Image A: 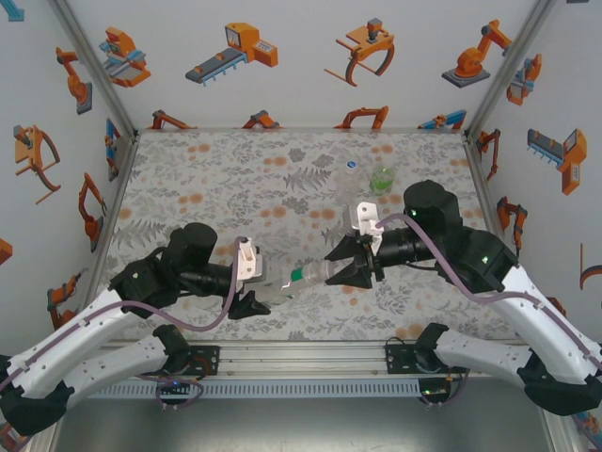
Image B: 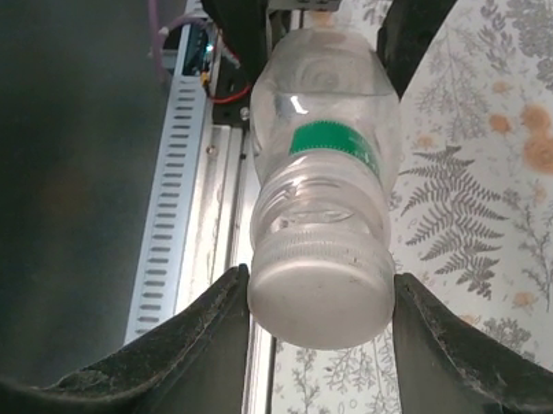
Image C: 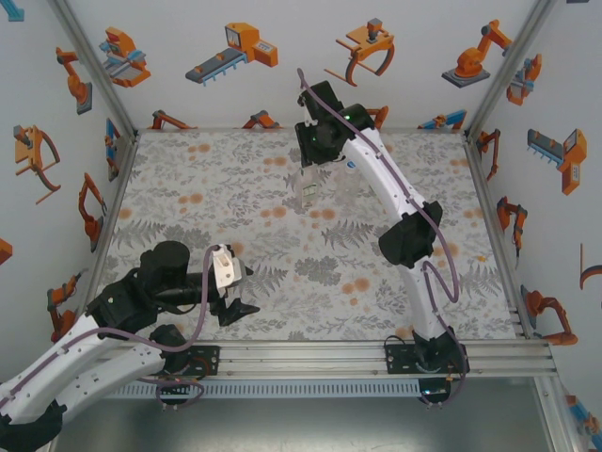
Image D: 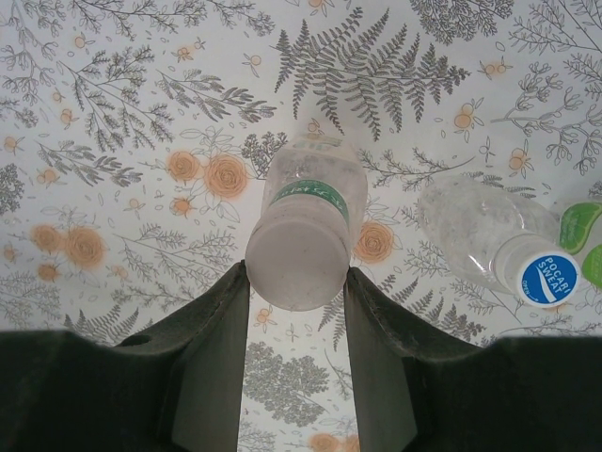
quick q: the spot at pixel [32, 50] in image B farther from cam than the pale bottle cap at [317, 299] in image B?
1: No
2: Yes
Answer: 2
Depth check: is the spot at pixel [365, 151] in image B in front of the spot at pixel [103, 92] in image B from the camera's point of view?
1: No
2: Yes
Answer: 2
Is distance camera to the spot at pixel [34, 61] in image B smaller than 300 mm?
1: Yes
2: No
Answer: 2
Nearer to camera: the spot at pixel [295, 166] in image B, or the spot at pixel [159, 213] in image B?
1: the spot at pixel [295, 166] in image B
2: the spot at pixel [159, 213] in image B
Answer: 1
